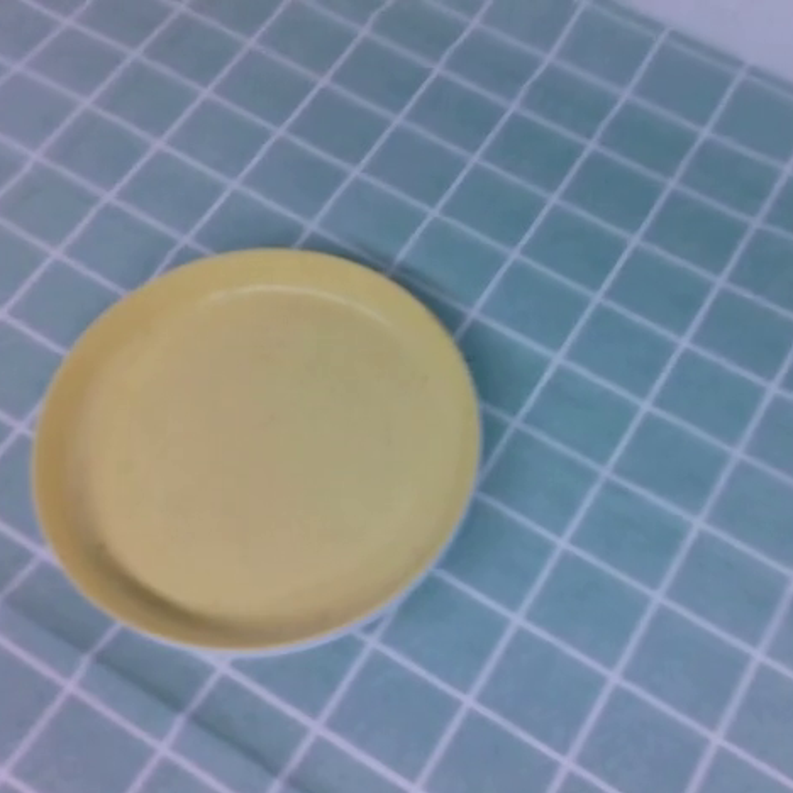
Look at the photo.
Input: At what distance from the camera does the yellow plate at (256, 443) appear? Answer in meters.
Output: 0.461 meters
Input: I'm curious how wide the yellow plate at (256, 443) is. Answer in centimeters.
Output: 19.2 centimeters
